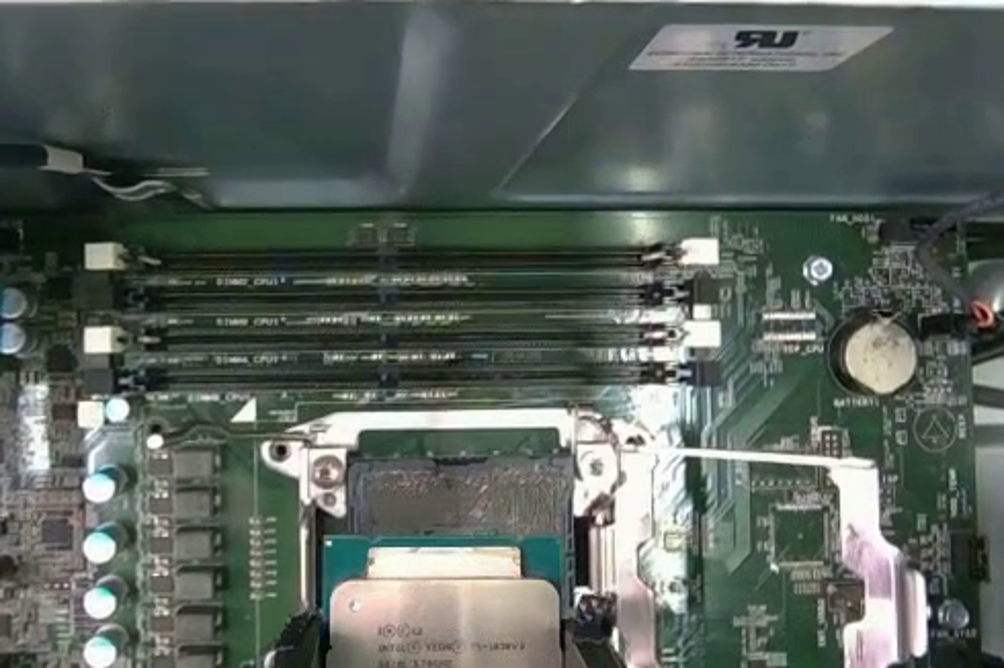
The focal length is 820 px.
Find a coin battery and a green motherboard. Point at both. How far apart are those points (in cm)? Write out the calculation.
Coin battery: pixel (871, 355), depth ≈ 21.5 cm
Green motherboard: pixel (769, 533), depth ≈ 21.9 cm
Offset across the image ≈ 5.5 cm
Depth offset = 21.9 − 21.5 = 0.4 cm
Distance = √(offset across the image² + depth offset²) = √(5.5² + 0.4²) = 5.5 cm
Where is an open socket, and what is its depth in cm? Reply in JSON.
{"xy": [457, 492], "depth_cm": 21.3}
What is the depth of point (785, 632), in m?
0.218
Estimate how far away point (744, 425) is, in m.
0.219
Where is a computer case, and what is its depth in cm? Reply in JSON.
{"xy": [357, 93], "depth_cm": 13.1}
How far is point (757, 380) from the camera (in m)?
0.220
